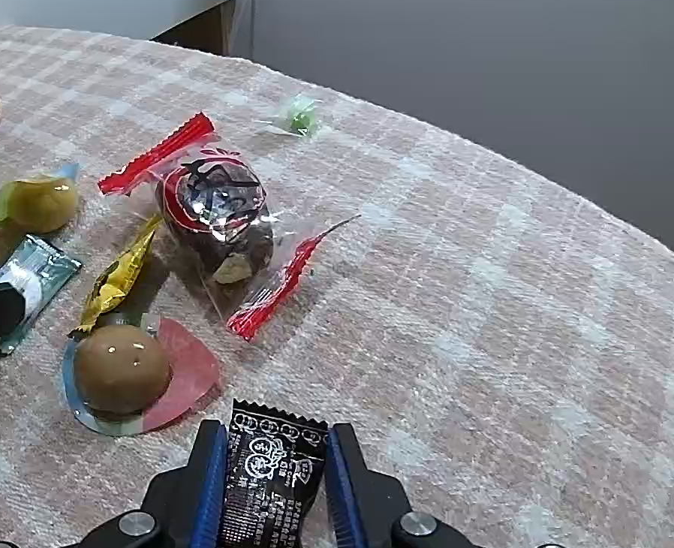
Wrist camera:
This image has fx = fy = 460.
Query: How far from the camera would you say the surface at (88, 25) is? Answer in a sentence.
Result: The range from the camera to the surface at (88, 25) is 44.1 centimetres.
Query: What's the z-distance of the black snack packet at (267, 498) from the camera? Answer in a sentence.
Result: The black snack packet at (267, 498) appears at a camera distance of 10.7 centimetres.
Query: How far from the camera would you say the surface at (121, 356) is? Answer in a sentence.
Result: From where the picture was taken, the surface at (121, 356) is about 11.6 centimetres away.
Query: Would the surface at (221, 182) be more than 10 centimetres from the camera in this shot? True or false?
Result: True.
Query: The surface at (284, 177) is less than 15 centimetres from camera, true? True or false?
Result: False.
